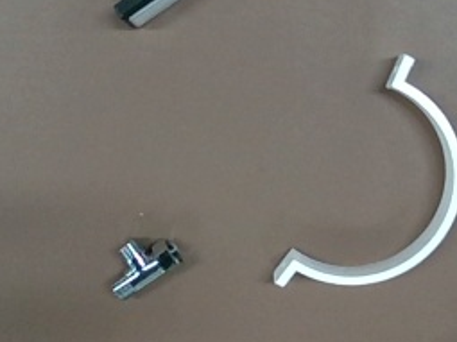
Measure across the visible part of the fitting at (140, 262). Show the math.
Actual size ≈ 3.6 cm
Edge pixels: (127, 243), (153, 281)
Apparent size = sqrt((153 - 127)^2 + (281 - 243)^2) = 46 px
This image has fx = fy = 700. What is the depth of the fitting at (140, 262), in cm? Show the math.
Distance = focal length * actual size / apparent size = 700 * 3.6 / 46 = 54.8 cm
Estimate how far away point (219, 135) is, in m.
0.53
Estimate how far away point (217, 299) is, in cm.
54.9
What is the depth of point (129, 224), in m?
0.55
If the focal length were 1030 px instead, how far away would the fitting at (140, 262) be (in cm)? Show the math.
Distance = focal length * actual size / apparent size = 1030 * 3.6 / 46 = 80.6 cm
